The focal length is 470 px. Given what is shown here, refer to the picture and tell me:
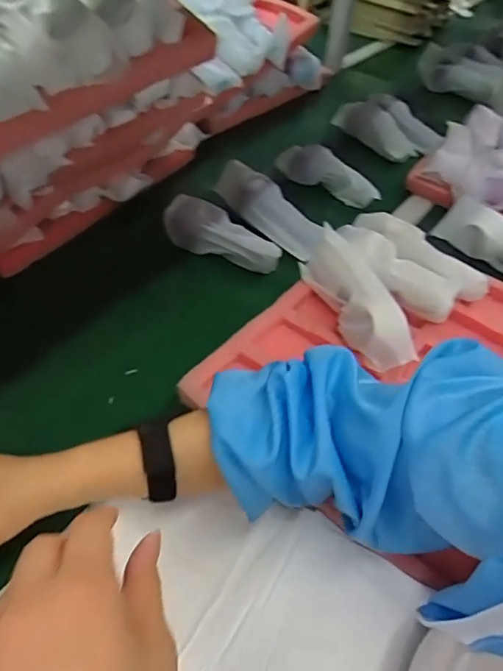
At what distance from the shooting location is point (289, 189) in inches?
33.45

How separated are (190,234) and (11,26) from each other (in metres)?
0.304

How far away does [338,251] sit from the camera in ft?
1.916

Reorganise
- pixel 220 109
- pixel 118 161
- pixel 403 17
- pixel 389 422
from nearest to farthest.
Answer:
pixel 389 422
pixel 118 161
pixel 220 109
pixel 403 17

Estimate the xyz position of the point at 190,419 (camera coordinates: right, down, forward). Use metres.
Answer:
(-0.048, 0.067, 0.374)

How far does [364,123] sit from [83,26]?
0.629m

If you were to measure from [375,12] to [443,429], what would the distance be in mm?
1598

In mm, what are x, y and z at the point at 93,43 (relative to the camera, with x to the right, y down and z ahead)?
(-178, -330, 531)

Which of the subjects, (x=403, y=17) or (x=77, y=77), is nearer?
(x=77, y=77)

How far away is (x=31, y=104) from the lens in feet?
1.681

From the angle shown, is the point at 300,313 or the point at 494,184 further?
the point at 494,184

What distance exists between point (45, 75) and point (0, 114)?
0.264 ft

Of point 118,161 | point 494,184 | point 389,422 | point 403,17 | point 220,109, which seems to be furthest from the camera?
point 403,17

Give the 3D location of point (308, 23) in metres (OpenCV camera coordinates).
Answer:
(0.127, -0.694, 1.046)

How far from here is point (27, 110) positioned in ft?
1.636

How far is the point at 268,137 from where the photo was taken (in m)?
1.039

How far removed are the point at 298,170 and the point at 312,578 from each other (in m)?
0.664

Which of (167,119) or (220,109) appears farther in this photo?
(220,109)

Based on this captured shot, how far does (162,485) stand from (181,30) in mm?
571

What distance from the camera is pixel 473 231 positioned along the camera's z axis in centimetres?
71.8

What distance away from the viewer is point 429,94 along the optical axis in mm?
1212

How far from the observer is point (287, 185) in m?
0.848

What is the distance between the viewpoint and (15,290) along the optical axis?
2.264ft
